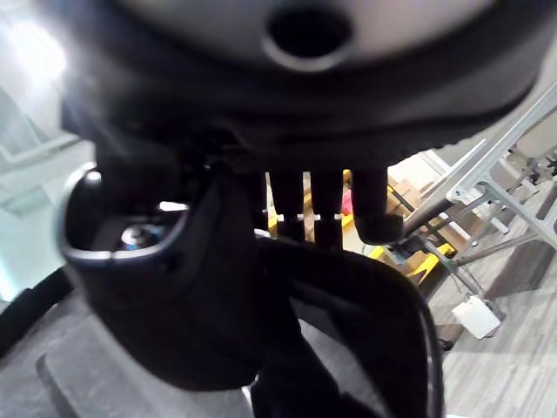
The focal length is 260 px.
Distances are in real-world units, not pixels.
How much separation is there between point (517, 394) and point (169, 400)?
1.26m

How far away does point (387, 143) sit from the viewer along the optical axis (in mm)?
62

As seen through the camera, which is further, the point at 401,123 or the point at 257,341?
the point at 257,341

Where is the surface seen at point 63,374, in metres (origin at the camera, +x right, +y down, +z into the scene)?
(-0.121, 0.086, 0.141)

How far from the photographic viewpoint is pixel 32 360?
15.3 centimetres

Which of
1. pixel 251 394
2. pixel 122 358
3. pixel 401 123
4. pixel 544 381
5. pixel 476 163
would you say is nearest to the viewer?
pixel 401 123

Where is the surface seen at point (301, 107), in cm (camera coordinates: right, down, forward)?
(0.3, -2.1, 5.1)

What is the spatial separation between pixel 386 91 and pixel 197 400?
0.14 m

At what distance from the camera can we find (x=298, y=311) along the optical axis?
0.269 feet

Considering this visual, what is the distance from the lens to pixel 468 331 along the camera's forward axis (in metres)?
1.34

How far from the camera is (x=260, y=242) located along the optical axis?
95mm

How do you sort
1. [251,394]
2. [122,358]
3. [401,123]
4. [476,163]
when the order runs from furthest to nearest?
[476,163]
[122,358]
[251,394]
[401,123]

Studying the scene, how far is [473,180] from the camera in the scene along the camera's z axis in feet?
3.47

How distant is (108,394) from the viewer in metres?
0.13

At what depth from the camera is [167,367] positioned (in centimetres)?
6.5

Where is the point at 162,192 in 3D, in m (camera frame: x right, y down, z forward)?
(-0.029, -0.005, 0.062)

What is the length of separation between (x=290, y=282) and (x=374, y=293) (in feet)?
0.09

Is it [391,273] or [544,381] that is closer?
[391,273]

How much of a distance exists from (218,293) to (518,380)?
1.33 meters

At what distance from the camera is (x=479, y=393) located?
3.286 feet

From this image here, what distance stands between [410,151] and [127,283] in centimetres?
7.1

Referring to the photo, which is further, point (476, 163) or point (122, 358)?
point (476, 163)

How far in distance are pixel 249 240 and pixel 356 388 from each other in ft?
0.15
